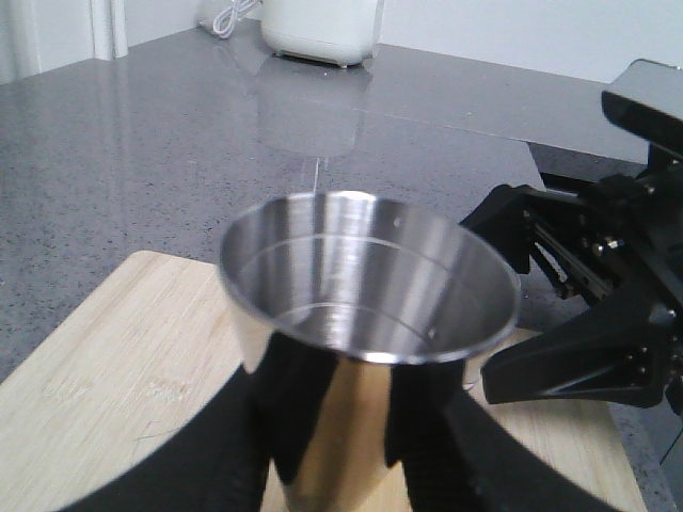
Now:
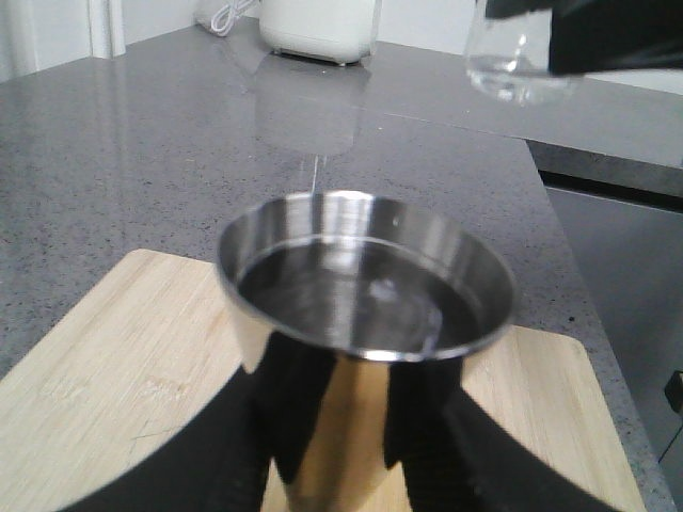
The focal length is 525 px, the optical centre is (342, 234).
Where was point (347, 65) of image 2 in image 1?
[348, 67]
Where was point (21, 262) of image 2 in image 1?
[24, 263]
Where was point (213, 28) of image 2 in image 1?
[215, 30]
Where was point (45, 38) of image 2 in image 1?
[47, 40]
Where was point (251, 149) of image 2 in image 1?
[253, 151]
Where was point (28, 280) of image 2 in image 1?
[31, 280]
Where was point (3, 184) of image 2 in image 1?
[6, 185]
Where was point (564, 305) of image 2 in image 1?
[564, 307]
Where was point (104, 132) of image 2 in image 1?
[106, 134]
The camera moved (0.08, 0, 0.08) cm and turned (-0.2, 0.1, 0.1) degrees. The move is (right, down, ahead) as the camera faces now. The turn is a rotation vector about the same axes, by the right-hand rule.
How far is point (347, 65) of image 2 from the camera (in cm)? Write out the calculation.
Same point in image 1: (348, 67)
Lens distortion: small
Corrected for the turn = (348, 67) rotated by (0.2, -0.1, -0.1) degrees = (347, 65)
Parallax in x = 347 - 347 = 0 px, too small to triangulate
Depth ~ 96.3 cm
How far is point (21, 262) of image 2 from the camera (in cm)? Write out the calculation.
Same point in image 1: (24, 263)
Lens distortion: small
Corrected for the turn = (24, 263) rotated by (0.2, -0.1, -0.1) degrees = (23, 262)
Parallax in x = 23 - 21 = 2 px, too small to triangulate
Depth ~ 33.0 cm
